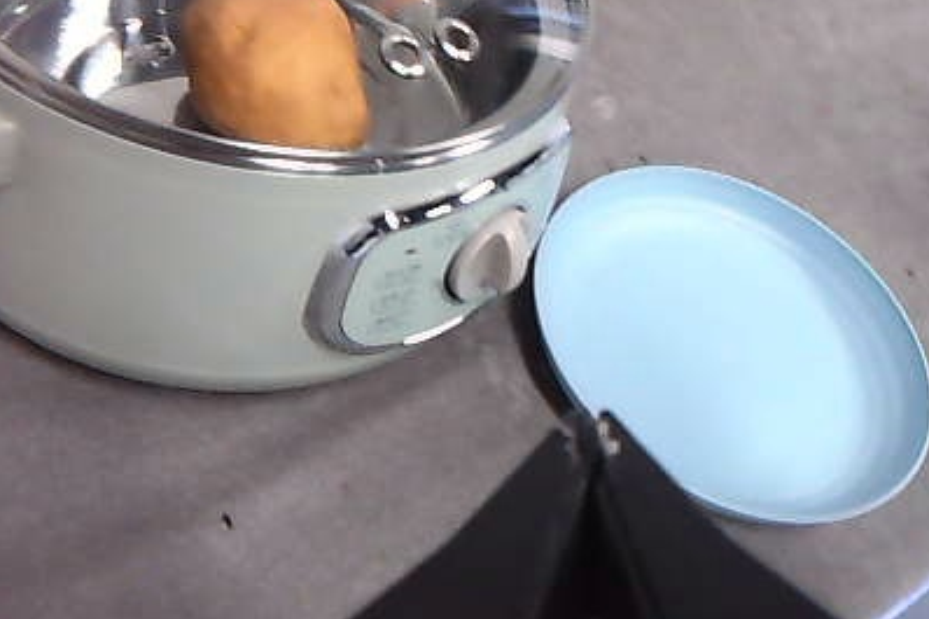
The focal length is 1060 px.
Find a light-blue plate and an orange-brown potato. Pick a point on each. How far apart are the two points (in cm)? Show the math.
Light-blue plate: at (708, 314), depth ≈ 50.3 cm
Orange-brown potato: at (269, 38), depth ≈ 37.9 cm
Offset in the image plane ≈ 20.2 cm
Depth offset = 50.3 - 37.9 = 12.4 cm
Straight-line distance = √(offset in the image plane² + depth offset²) = √(20.2² + 12.4²) = 23.7 cm
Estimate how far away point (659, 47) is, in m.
0.659
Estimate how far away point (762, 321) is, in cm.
51.2
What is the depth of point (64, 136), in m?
0.296
